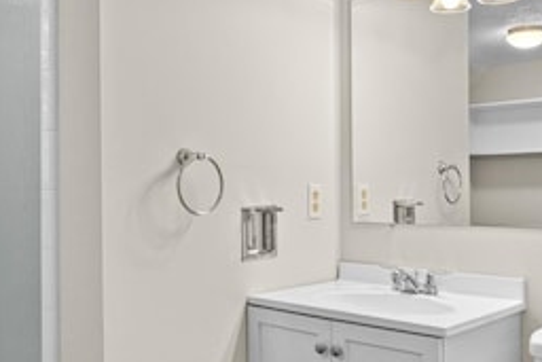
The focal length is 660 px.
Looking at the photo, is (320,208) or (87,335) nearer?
(87,335)

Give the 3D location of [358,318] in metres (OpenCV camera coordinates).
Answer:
(0.24, 0.38, 1.80)

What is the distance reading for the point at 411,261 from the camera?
7.58 feet

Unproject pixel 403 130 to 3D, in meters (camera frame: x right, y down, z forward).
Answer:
(0.46, -0.17, 2.37)

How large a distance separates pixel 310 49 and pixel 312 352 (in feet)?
3.57

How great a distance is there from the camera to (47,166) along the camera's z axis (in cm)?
185

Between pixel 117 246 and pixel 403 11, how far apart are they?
4.32ft

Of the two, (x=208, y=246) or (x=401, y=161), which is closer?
(x=208, y=246)

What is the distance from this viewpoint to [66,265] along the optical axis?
1800 millimetres

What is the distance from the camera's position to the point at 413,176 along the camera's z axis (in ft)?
7.66

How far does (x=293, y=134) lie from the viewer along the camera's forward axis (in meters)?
2.31

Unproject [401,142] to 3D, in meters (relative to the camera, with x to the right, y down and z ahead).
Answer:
(0.45, -0.13, 2.38)

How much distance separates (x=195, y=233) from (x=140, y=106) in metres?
0.41

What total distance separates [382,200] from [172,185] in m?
0.86

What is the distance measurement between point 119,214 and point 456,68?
121 centimetres

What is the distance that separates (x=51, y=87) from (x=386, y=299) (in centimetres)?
125

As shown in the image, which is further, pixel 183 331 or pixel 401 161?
pixel 401 161

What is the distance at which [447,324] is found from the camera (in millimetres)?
1656

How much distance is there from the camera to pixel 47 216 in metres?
1.84

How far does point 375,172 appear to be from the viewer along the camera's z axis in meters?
2.43

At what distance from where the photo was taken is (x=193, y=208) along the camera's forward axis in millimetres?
1953
